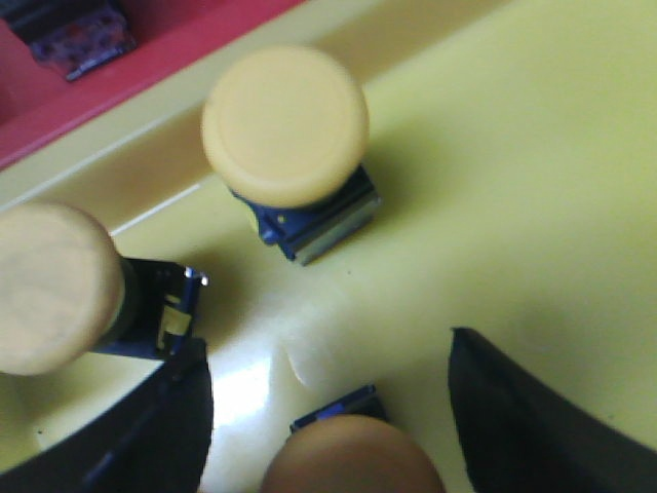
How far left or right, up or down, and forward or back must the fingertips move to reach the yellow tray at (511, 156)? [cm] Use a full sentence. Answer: From the current fingertip position, the yellow tray at (511, 156) is reached by moving 6.6cm to the right, 3.1cm up and 9.1cm forward.
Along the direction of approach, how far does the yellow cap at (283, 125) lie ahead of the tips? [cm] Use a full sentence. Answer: Along where the gripper points, the separation between its tips and the yellow cap at (283, 125) is 1.9cm.
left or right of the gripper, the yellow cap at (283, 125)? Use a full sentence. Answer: The side of the gripper that the yellow cap at (283, 125) is on is the left.
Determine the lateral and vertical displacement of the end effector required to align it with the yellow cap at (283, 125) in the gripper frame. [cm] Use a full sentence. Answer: The alignment correction needed for the yellow cap at (283, 125) in the gripper frame is 1.3cm to the left and 5.3cm up.
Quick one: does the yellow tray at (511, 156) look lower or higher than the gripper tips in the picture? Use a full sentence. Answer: In the picture, the yellow tray at (511, 156) appears higher than the gripper tips.
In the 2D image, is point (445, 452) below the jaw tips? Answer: Yes.
